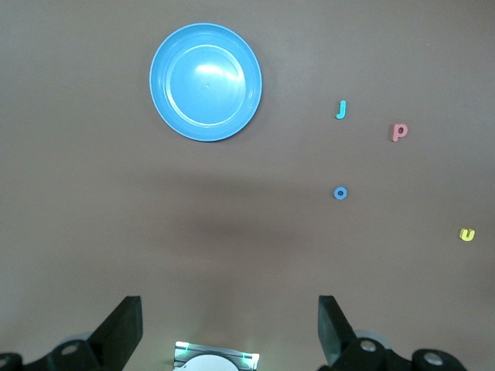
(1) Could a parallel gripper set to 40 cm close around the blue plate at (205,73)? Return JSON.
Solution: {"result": true}
